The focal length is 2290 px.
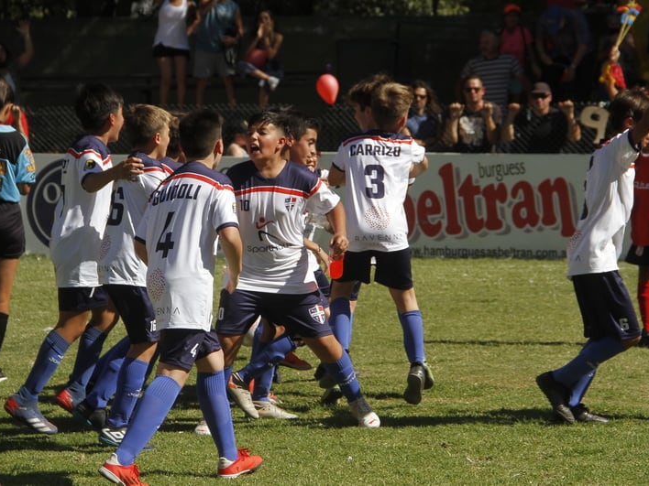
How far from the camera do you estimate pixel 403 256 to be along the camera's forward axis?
1522cm

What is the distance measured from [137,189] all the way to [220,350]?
196cm

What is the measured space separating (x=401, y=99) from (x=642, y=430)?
9.75 ft

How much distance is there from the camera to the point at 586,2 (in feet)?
122

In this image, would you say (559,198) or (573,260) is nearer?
(573,260)

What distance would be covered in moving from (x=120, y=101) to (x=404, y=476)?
3387 millimetres

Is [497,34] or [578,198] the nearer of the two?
[578,198]

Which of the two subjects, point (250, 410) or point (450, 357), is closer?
point (250, 410)

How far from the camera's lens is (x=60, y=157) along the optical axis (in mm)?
29781

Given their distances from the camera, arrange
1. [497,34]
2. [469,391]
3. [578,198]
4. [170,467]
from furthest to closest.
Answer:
[497,34]
[578,198]
[469,391]
[170,467]

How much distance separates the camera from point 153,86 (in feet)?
127

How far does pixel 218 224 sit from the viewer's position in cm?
1116

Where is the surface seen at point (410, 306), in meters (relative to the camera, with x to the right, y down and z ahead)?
(0.57, 0.42, 15.24)

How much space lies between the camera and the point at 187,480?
1148cm

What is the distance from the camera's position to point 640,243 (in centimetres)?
1981

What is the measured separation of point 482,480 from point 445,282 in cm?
1440

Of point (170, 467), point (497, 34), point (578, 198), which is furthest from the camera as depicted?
point (497, 34)

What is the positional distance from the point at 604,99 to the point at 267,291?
20.7 meters

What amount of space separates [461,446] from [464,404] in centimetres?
227

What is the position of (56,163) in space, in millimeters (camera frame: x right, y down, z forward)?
(-3516, -1046, 29967)

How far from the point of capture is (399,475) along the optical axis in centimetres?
1171

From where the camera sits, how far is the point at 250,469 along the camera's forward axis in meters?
11.6

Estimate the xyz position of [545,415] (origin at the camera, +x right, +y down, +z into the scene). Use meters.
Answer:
(1.39, 1.08, 14.37)
